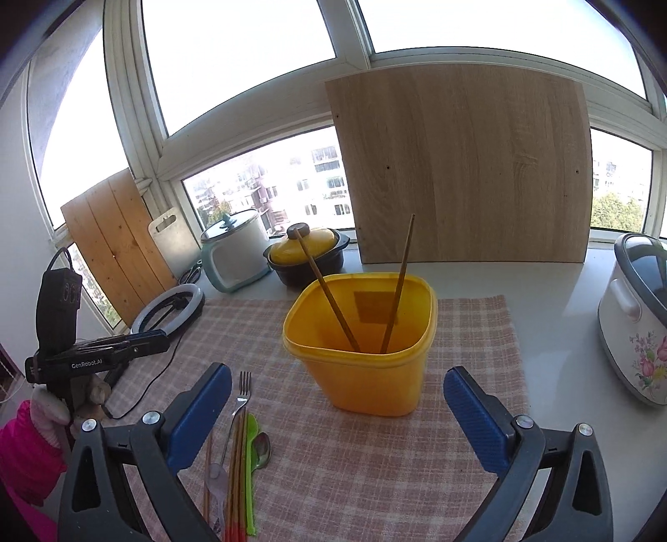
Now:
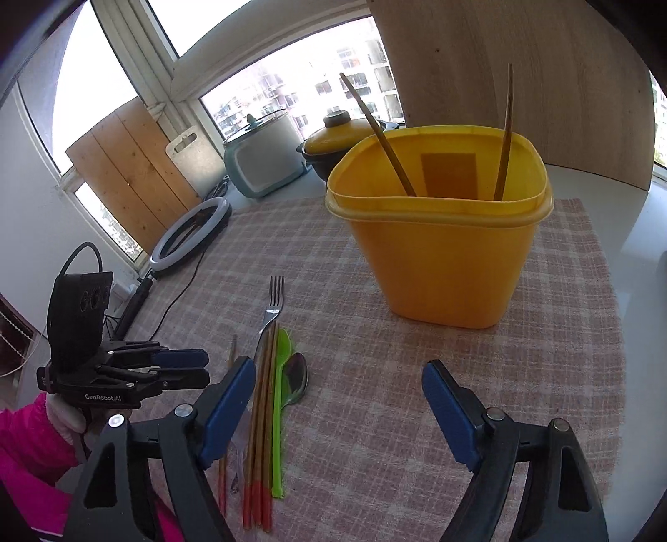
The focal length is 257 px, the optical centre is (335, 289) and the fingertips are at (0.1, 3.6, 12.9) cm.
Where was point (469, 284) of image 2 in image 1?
[379, 393]
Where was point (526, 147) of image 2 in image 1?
[427, 288]
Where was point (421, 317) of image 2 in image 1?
[353, 409]
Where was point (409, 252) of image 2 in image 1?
[336, 376]
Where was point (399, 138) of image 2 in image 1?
[337, 280]
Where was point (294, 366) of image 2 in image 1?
[260, 442]
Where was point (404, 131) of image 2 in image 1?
[341, 275]
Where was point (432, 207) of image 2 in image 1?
[347, 356]
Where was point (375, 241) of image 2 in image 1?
[314, 368]
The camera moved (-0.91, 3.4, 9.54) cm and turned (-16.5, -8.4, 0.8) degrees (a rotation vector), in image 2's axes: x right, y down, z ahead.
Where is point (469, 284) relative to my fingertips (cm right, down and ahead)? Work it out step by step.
Same point in image 1: (379, 393)
Lens distortion: too large to triangulate
Depth ≈ 15.4 cm
Right of the camera ≈ 8.9 cm
Down from the camera ≈ -0.4 cm
From the fingertips = (right, down, depth) − fingertips = (8.9, -0.4, 15.4) − (0.1, 3.6, 12.9) = (8.8, -4.0, 2.5) cm
Between the fingers? no
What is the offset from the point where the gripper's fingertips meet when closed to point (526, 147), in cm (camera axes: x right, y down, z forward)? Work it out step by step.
Same point in image 1: (427, 288)
Lens distortion: too large to triangulate
Depth ≈ 12.3 cm
Right of the camera ≈ 13.6 cm
Down from the camera ≈ -10.1 cm
From the fingertips = (right, down, depth) − fingertips = (13.6, -10.1, 12.3) − (0.1, 3.6, 12.9) = (13.5, -13.7, -0.6) cm
Between the fingers? no
